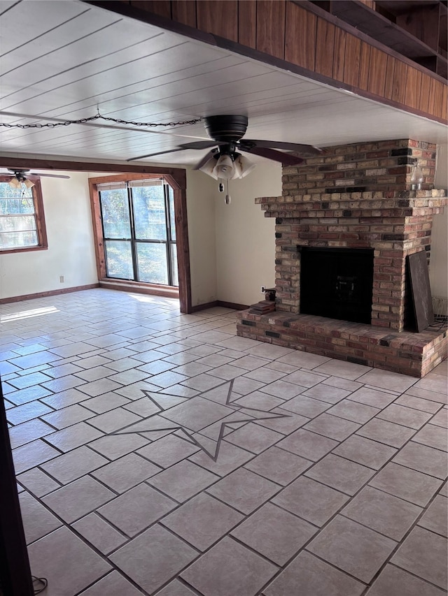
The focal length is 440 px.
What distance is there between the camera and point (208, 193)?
657 centimetres

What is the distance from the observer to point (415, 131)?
3531 mm

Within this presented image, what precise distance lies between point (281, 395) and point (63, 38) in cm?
294

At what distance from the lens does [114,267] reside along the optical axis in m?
8.62

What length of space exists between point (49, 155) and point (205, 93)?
346 centimetres

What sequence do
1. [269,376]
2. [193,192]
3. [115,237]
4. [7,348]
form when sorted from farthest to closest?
[115,237] > [193,192] > [7,348] > [269,376]

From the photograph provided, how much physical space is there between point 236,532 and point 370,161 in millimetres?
3482

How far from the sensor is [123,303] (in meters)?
7.23

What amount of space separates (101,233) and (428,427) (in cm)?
706

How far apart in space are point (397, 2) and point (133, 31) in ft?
7.51

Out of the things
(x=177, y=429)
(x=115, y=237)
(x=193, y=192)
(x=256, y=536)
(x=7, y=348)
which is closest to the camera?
(x=256, y=536)

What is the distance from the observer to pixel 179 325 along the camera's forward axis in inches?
228

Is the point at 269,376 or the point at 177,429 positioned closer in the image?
the point at 177,429

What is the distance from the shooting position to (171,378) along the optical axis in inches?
159

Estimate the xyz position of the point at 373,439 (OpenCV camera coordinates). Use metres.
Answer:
(1.00, 0.94, 2.93)

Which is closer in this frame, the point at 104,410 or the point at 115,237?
the point at 104,410

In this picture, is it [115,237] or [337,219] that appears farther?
[115,237]

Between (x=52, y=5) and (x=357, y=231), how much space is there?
373 centimetres

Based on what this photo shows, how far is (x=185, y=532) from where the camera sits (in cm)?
214

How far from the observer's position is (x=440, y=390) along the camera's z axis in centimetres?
367

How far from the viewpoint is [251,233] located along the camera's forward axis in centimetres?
619

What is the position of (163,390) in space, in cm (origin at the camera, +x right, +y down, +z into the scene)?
(-52, 79, 378)

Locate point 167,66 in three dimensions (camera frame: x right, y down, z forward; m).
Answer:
(-0.22, -0.90, 1.70)
